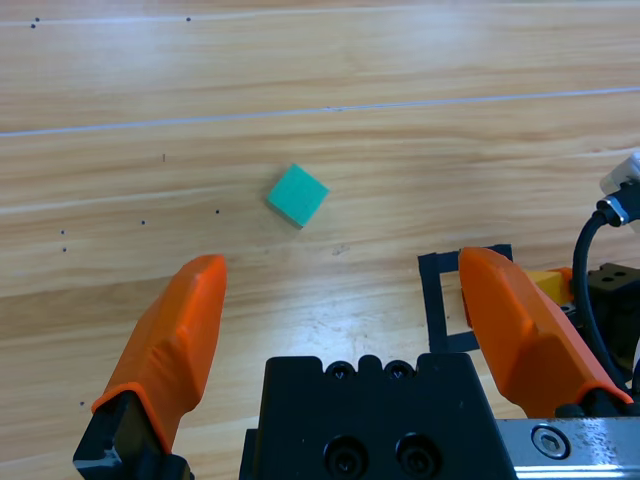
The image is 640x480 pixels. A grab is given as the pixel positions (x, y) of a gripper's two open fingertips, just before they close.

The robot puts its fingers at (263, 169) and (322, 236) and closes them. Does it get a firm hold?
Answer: Yes

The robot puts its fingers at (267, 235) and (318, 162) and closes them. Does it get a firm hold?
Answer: Yes

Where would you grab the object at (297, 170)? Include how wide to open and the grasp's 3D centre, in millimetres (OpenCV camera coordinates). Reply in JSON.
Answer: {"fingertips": [[268, 180], [322, 220]], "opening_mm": 63, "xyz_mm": [-22, -40, 369]}

